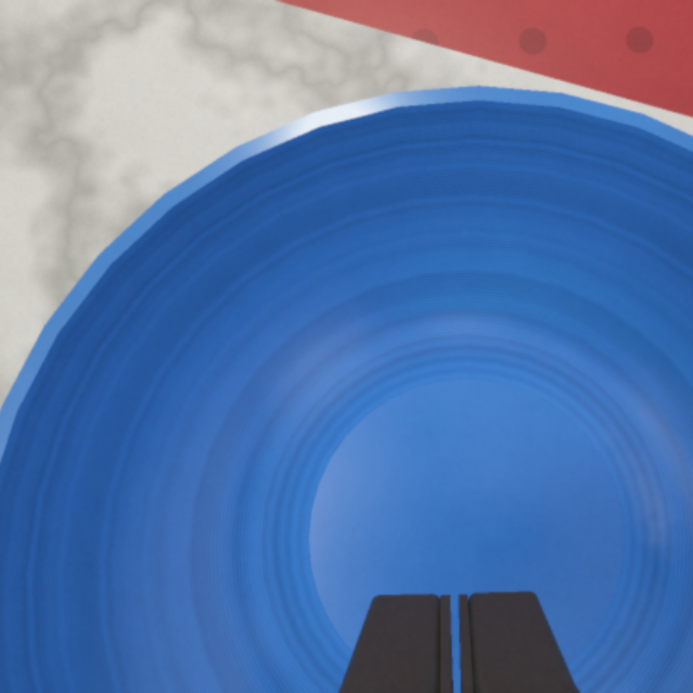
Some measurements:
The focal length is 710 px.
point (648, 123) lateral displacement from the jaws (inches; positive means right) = +1.5
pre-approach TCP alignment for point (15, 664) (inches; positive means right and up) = (-3.2, -1.2)
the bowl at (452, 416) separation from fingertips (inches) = 3.7
